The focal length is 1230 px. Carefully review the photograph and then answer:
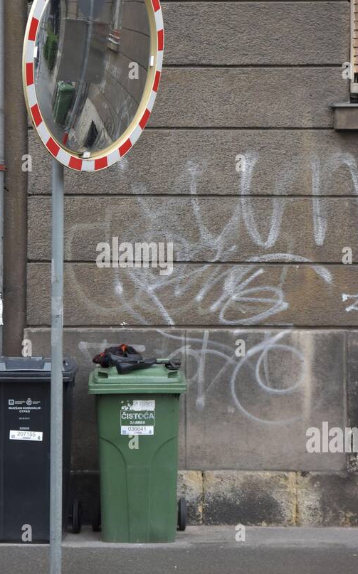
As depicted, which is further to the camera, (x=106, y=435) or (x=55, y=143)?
(x=106, y=435)

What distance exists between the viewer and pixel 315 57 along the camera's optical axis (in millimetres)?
9101

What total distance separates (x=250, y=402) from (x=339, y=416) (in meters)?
0.66

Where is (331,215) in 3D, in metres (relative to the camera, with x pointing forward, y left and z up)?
(9.09, -1.12, 0.52)

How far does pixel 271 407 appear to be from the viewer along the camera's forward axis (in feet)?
29.6

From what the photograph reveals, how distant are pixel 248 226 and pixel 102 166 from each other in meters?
2.68

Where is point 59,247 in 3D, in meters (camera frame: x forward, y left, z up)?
(6.71, 0.66, 0.22)

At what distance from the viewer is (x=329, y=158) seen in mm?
9079

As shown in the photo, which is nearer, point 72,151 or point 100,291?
point 72,151

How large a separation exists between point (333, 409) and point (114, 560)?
2183 mm

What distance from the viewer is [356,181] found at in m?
9.08

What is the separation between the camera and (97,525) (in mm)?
8622

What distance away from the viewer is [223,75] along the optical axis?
9.08 meters

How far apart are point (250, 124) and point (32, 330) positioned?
87.0 inches

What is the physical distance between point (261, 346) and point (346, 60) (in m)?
2.20

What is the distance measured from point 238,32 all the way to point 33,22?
304 centimetres

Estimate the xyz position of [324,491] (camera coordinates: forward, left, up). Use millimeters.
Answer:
(8986, -1056, -1488)

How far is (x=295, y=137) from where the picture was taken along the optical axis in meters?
9.08

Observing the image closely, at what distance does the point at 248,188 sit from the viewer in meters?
9.07

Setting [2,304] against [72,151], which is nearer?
[72,151]

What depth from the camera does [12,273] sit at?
358 inches
